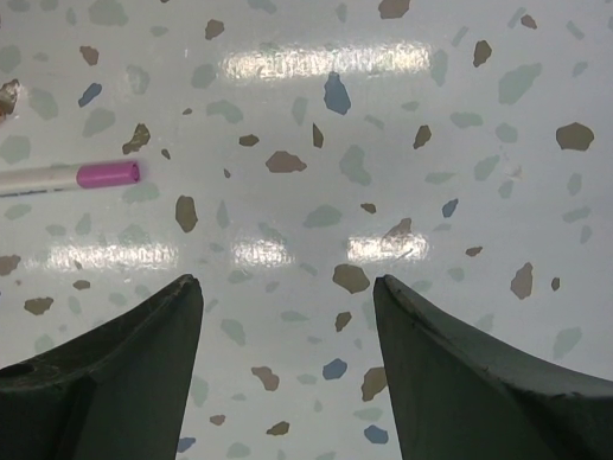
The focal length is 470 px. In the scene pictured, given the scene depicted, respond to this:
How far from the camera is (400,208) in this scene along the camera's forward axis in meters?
0.253

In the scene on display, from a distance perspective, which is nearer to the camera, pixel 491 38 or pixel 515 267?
pixel 491 38

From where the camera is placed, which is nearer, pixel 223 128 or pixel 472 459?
pixel 472 459

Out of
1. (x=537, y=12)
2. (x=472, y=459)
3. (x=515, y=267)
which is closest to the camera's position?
(x=472, y=459)

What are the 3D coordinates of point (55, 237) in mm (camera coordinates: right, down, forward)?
(-145, 4, 262)

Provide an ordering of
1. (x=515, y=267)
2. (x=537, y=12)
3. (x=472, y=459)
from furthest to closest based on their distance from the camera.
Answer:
(x=515, y=267) → (x=537, y=12) → (x=472, y=459)

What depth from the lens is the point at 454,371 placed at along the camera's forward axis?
0.078 metres

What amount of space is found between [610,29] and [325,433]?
0.879 feet

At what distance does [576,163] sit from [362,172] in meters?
0.111

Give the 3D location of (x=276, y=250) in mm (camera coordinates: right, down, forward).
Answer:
(-17, 12, 261)

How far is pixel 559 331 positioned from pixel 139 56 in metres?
0.275

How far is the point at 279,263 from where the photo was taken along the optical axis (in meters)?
0.262

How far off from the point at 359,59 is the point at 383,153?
0.049 m

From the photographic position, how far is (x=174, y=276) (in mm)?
266

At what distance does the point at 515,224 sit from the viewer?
0.254 metres

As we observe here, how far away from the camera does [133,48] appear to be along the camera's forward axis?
236mm

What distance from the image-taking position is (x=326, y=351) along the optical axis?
0.275m

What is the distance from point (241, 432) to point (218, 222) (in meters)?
0.135

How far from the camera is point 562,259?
0.845 feet

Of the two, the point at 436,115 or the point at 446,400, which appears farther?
the point at 436,115

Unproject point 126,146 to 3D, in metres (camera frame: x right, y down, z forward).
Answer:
(-0.098, -0.045, 0.248)

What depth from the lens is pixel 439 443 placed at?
0.086 meters

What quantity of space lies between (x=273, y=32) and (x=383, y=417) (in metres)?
0.228
